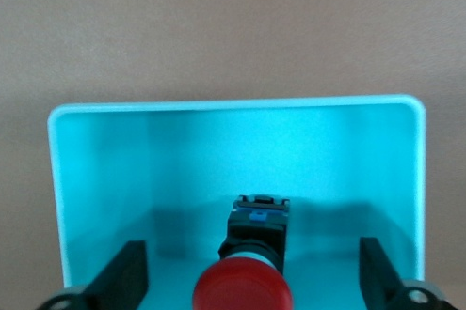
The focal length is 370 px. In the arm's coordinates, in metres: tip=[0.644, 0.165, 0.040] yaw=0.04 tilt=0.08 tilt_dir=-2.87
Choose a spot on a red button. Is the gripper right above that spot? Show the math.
Red button: at (242, 298)
Spot straight below the gripper: (254, 247)
Error right in the image ≈ 0.000 m
Error up in the image ≈ -0.004 m
Image right, in the arm's axes = (cos(yaw), sin(yaw)) = (cos(0.04), sin(0.04)) = (0.999, 0.040)
Image up, in the arm's axes = (-sin(yaw), cos(yaw)) = (-0.040, 0.999)
Move = error right × image right + error up × image up = 0.000 × (0.999, 0.040) + (-0.004) × (-0.040, 0.999) = (0.000, -0.004) m
Target = tip + move = (0.644, 0.165) + (0.000, -0.004) = (0.644, 0.161) m
Distance to move = √(0.000² + (-0.004)²) = 0.004 m
Lined up (within 0.02 m)? 0.004 < 0.02, so yes
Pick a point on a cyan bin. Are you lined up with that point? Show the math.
Cyan bin: at (236, 109)
Spot straight below the gripper: (254, 247)
Error right in the image ≈ -0.016 m
Error up in the image ≈ 0.059 m
Image right, in the arm's axes = (cos(yaw), sin(yaw)) = (cos(0.04), sin(0.04)) = (0.999, 0.040)
Image up, in the arm's axes = (-sin(yaw), cos(yaw)) = (-0.040, 0.999)
Move = error right × image right + error up × image up = -0.016 × (0.999, 0.040) + 0.059 × (-0.040, 0.999) = (-0.018, 0.058) m
Target = tip + move = (0.644, 0.165) + (-0.018, 0.058) = (0.626, 0.223) m
Distance to move = √((-0.018)² + 0.058²) = 0.061 m
Lined up (within 0.02 m)? 0.061 ≥ 0.02, so no
